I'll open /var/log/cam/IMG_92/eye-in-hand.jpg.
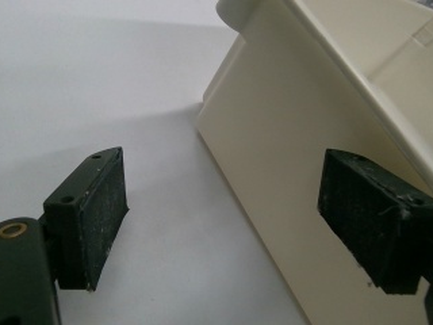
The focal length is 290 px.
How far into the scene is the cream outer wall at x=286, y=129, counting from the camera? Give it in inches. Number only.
5.0
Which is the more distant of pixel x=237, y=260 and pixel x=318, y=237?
pixel x=237, y=260
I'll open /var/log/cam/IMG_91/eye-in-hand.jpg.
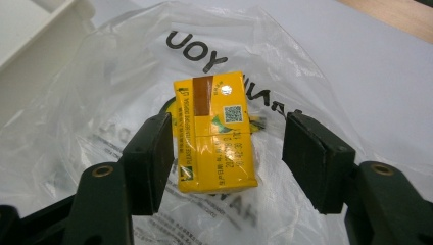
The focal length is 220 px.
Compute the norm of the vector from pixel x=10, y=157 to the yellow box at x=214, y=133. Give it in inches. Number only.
6.9
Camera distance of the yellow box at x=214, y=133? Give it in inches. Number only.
4.5
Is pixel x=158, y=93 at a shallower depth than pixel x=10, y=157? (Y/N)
N.
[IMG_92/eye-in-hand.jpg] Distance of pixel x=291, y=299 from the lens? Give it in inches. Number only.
5.8
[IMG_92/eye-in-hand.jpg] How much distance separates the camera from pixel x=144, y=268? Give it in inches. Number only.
4.7
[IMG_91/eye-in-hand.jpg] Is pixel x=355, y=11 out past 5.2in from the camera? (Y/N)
Y.
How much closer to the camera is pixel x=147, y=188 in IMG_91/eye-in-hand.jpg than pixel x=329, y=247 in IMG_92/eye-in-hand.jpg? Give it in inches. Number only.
1.5
